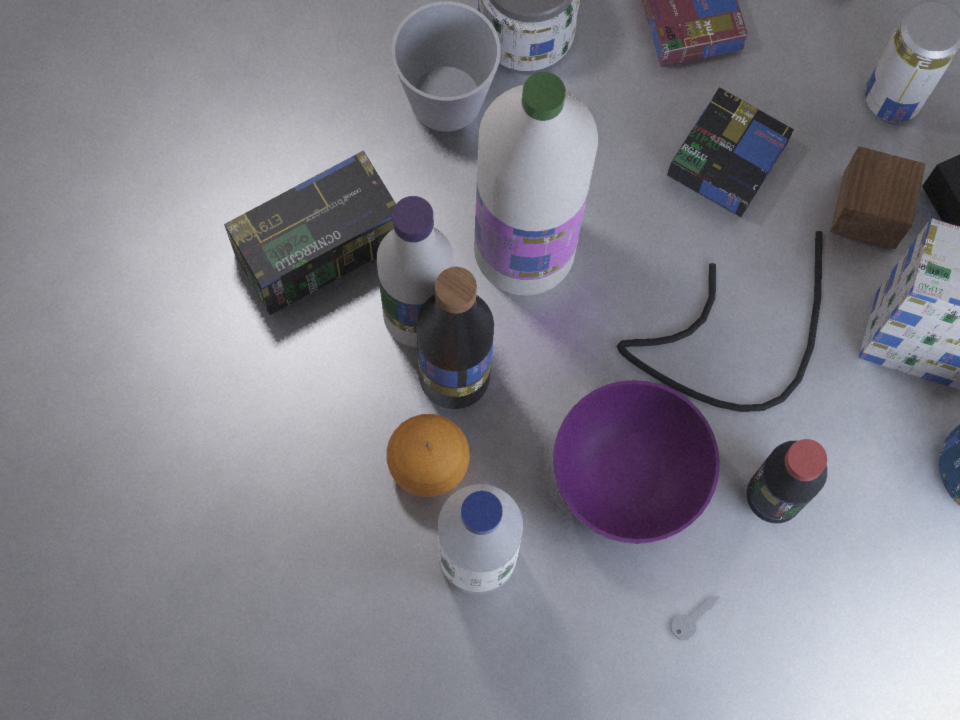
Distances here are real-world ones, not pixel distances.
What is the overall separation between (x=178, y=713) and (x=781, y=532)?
51.1cm

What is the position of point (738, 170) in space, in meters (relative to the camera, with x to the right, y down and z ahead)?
(0.222, -0.163, 1.480)

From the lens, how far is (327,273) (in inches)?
57.12

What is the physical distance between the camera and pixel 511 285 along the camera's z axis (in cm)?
145.6

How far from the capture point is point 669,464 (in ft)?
4.692

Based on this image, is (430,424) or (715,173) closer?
(430,424)

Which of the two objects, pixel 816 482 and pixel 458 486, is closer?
pixel 816 482

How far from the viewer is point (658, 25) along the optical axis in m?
1.518

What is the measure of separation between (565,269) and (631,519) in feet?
0.718

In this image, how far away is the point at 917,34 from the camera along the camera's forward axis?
140.4cm

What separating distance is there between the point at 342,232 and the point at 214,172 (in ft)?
0.529

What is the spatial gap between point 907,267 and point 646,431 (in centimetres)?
25.1

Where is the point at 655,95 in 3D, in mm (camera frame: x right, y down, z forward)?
(156, -236, 1531)

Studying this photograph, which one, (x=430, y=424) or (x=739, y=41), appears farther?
(x=739, y=41)

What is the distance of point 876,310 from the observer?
1447 millimetres

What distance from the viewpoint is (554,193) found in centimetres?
125.8

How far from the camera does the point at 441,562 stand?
1.367 metres
